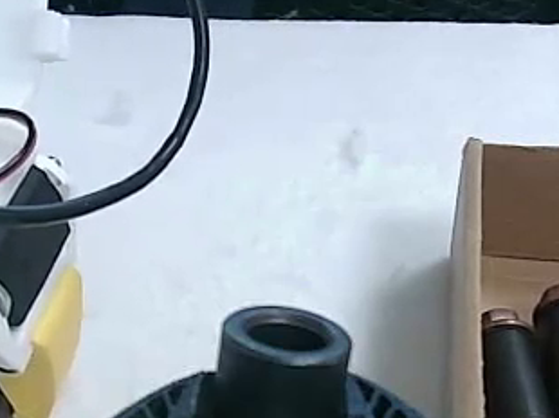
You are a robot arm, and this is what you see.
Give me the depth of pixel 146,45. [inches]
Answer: 18.7 inches or so.
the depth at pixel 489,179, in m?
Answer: Its depth is about 0.290 metres.
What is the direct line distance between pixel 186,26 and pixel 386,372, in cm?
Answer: It's about 29.1 centimetres.
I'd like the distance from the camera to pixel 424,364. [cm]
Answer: It's roughly 27.6 centimetres from the lens.
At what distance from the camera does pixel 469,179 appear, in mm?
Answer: Approximately 270 millimetres.
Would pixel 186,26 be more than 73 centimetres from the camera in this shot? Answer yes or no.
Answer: no
